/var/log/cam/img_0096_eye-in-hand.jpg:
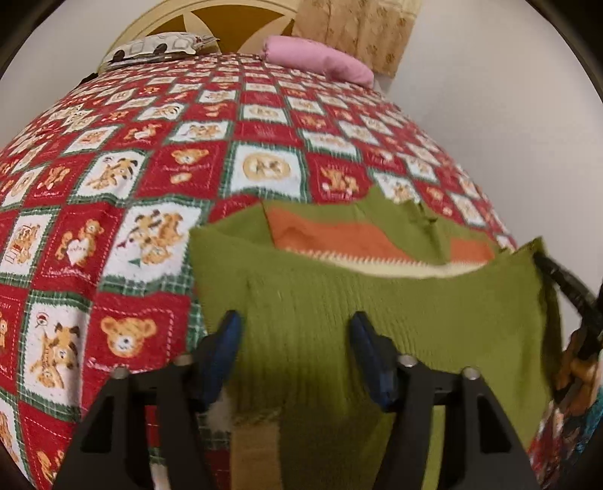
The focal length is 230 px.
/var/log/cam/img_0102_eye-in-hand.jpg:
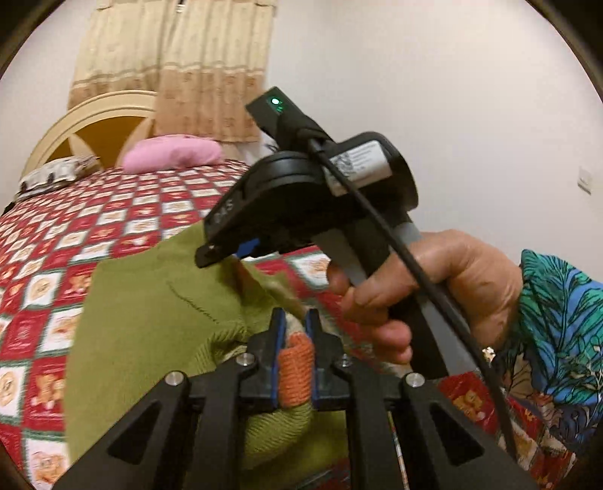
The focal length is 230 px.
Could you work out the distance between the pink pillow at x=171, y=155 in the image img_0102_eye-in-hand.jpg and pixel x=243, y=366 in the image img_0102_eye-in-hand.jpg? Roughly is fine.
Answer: Approx. 114 centimetres.
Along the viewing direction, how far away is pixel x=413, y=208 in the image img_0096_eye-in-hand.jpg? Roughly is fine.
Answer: Approx. 25 centimetres.
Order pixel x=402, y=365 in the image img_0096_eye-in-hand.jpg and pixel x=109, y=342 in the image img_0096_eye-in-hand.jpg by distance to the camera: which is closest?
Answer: Pixel x=402, y=365 in the image img_0096_eye-in-hand.jpg.
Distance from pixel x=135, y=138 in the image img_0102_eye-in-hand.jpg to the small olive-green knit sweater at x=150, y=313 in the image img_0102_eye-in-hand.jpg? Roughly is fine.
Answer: Approx. 153 centimetres.
